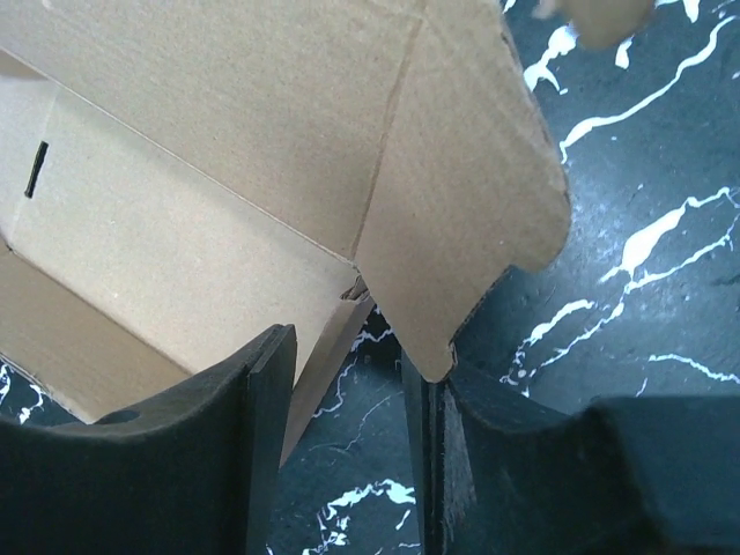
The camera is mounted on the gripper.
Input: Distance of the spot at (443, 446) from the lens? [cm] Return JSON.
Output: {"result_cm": 9.2}
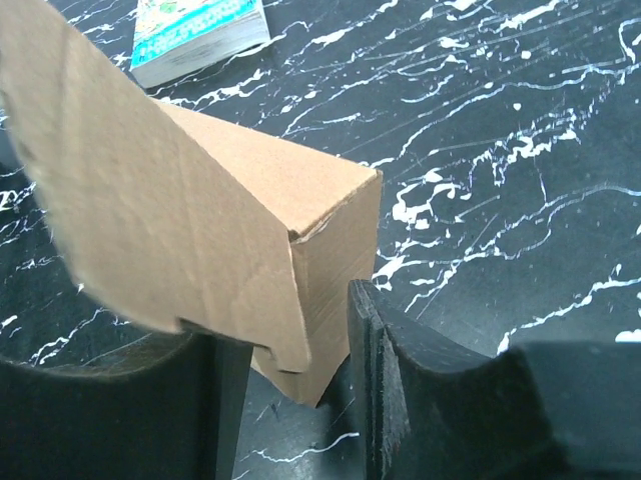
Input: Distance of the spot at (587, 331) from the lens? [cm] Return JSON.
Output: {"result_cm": 17.9}
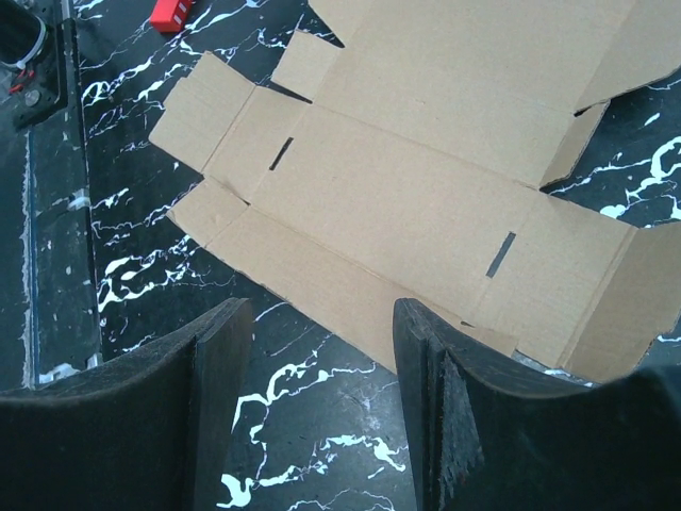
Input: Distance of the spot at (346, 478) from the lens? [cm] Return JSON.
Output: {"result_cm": 24.4}
